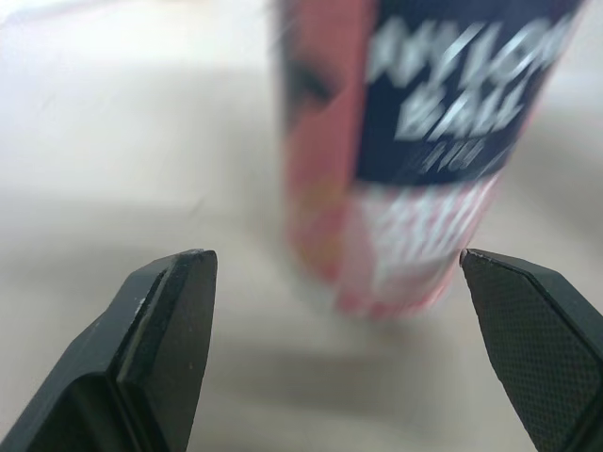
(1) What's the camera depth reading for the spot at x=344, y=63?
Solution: 6.7 cm
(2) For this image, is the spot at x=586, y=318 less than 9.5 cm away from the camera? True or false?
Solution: true
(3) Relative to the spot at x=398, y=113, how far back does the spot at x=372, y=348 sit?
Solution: 3.4 cm
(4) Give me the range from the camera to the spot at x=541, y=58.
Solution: 6.7 cm
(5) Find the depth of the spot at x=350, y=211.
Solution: 8.7 cm
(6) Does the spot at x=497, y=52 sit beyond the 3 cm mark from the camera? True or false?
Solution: true
